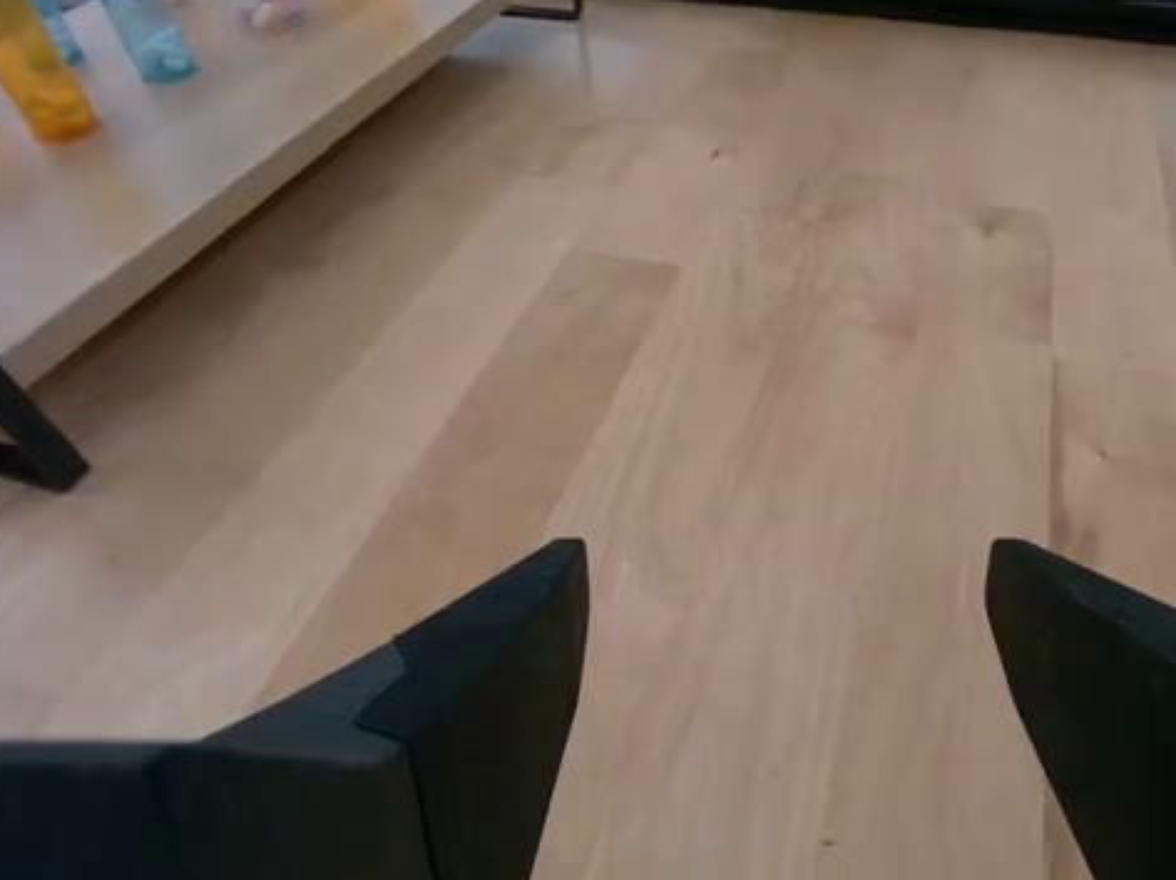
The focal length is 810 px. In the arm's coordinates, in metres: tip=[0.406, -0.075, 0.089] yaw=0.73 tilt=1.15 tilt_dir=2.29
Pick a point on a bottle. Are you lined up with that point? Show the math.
Bottle: at (21, 48)
Going straight down, the gripper lands at: (740, 839)
Error right in the image: about -0.255 m
Error up in the image: about 0.236 m
Image right, in the arm's axes = (cos(yaw), sin(yaw)) = (cos(0.73), sin(0.73)) = (0.745, 0.667)
Image up, in the arm's axes = (-sin(yaw), cos(yaw)) = (-0.667, 0.745)
Move = error right * image right + error up * image up = -0.255 * (0.745, 0.667) + 0.236 * (-0.667, 0.745) = (-0.347, 0.006) m
Target = tip + move = (0.406, -0.075) + (-0.347, 0.006) = (0.059, -0.069) m
Length of the move = sqrt((-0.347)^2 + 0.006^2) = 0.347 m
Lined up (within 0.02 m)? 0.347 >= 0.02, so no
